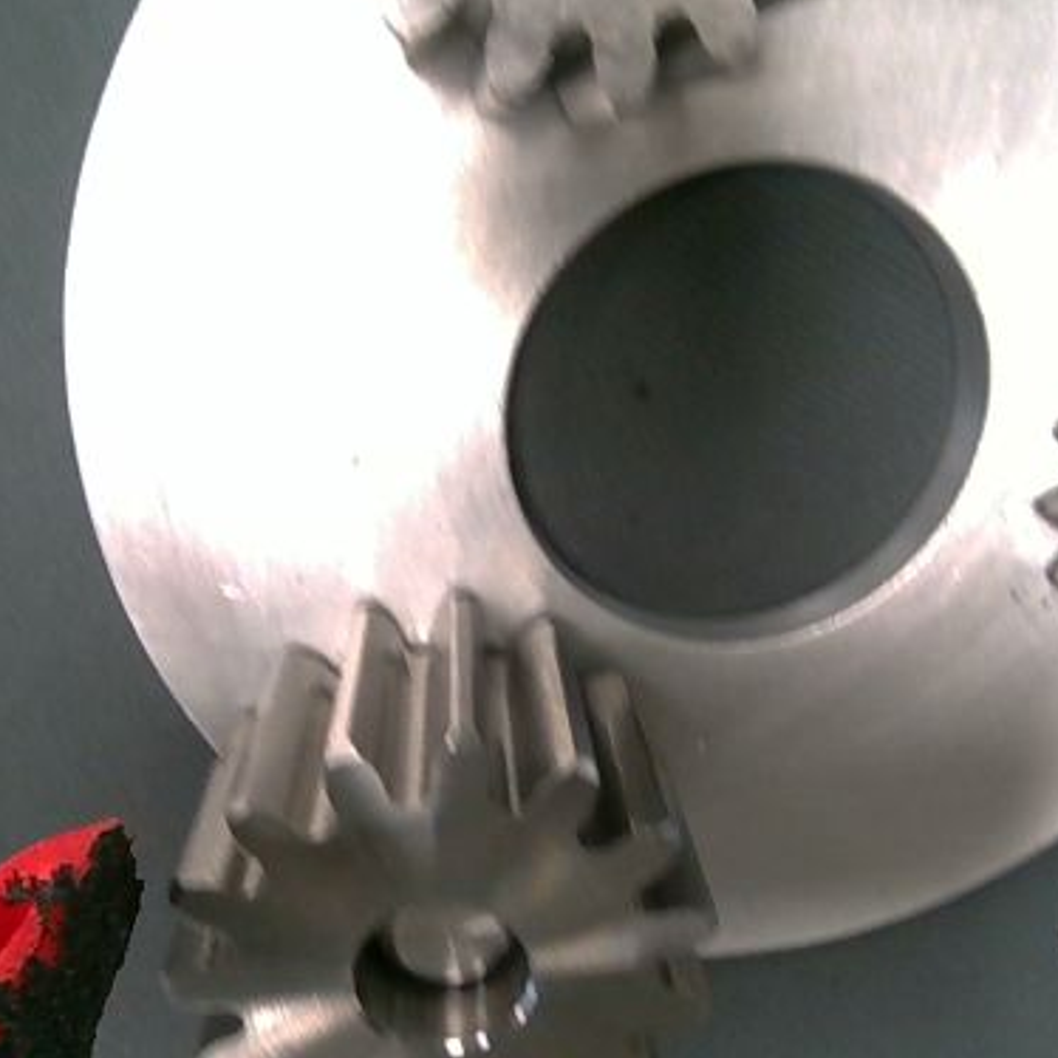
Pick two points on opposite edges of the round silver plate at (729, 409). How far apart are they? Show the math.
True size ≈ 10.3 cm
Edges: (729, 77), (729, 951)
Apparent size = 951 - 77 = 874 px
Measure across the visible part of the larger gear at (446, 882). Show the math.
True size ≈ 4.7 cm
Edges: (174, 986), (666, 799)
Apparent size = √((666 - 174)² + (986 - 799)²) = 526 px
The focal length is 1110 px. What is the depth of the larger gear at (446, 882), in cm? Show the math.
Depth = focal length × true size / apparent size = 1110 × 4.7 / 526 = 9.9 cm
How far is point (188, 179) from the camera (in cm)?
10.3
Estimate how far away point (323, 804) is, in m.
0.097
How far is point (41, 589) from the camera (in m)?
0.123
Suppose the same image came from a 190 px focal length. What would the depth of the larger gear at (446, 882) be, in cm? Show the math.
Depth = focal length × true size / apparent size = 190 × 4.7 / 526 = 1.7 cm
